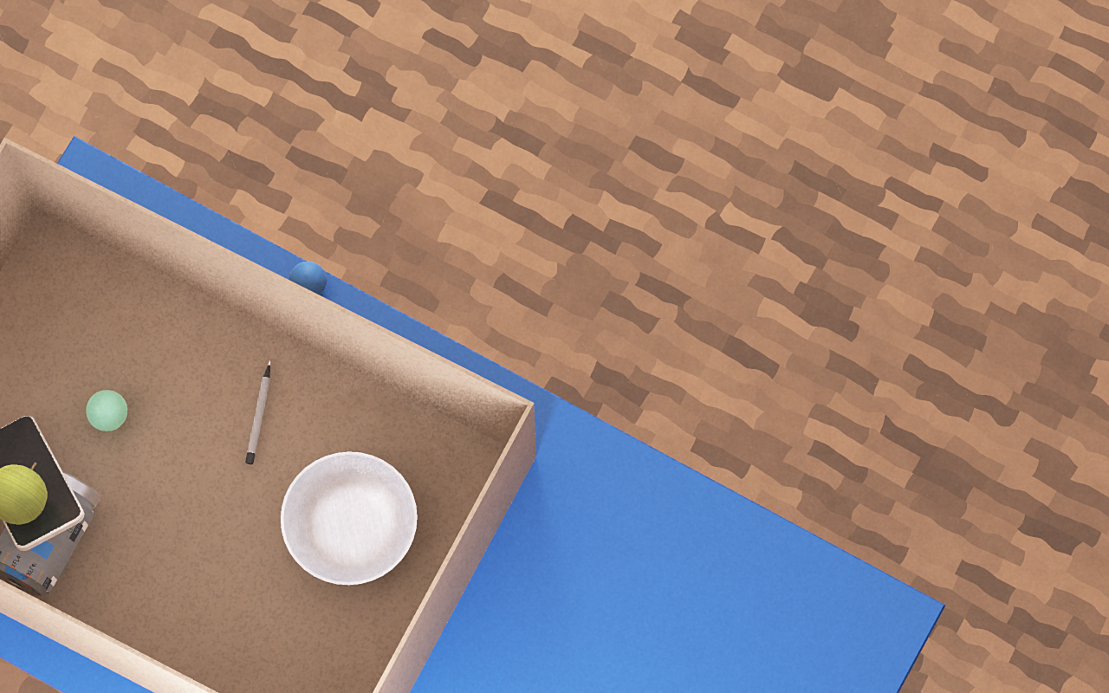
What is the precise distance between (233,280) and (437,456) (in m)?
0.285

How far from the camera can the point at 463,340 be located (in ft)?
15.525

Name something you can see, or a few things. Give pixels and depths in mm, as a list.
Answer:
- pen [258,416]: 3807 mm
- ball [309,276]: 3818 mm

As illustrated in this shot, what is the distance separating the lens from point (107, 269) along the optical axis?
3.860 meters

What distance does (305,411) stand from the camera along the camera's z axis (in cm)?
381.7

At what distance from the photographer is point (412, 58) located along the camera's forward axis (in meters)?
4.838

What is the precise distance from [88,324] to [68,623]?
406 millimetres

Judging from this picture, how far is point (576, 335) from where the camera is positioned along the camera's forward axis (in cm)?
473.3

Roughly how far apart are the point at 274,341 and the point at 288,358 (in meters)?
0.023

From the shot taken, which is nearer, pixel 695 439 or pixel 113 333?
pixel 113 333

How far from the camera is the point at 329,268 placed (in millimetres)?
4760

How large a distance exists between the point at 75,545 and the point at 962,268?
4.827 feet

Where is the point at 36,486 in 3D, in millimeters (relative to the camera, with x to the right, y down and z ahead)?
(-518, 140, 3655)

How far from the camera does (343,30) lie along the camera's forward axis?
15.908 ft

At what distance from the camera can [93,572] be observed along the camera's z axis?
3771 mm

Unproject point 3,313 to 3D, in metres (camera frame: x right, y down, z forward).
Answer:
(-0.580, -0.035, 3.847)
